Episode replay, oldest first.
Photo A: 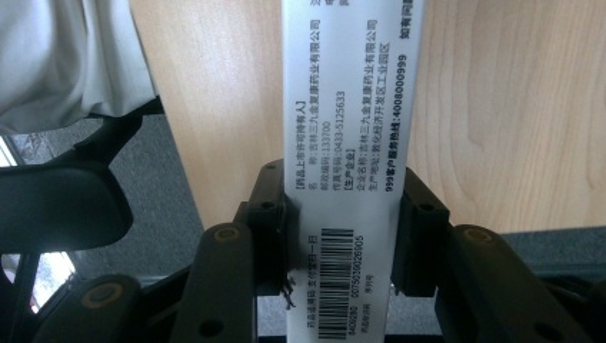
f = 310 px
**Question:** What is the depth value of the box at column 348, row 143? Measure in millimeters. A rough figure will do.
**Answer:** 77

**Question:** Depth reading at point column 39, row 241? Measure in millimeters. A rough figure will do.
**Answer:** 304

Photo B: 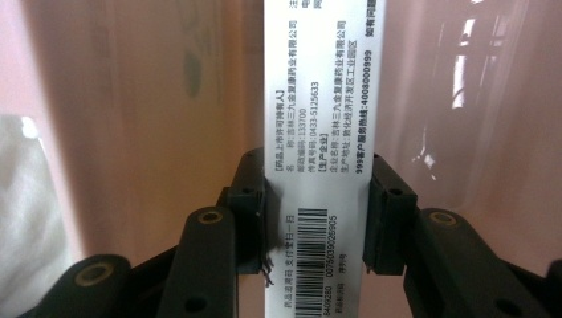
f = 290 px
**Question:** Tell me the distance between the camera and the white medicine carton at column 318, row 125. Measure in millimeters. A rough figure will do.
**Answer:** 77

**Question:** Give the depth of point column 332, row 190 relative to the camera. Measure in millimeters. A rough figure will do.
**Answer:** 82

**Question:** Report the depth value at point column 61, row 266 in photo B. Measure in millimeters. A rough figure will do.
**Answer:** 238

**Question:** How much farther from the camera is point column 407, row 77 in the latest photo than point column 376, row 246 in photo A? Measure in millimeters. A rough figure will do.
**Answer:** 72

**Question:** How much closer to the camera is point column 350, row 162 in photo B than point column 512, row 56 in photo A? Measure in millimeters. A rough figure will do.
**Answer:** 144

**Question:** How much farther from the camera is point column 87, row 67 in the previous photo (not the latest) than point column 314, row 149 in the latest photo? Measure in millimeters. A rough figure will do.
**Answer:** 188

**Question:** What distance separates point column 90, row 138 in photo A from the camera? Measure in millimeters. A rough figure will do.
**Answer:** 434

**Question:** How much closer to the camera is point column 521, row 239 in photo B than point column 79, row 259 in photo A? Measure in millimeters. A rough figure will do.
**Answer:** 983

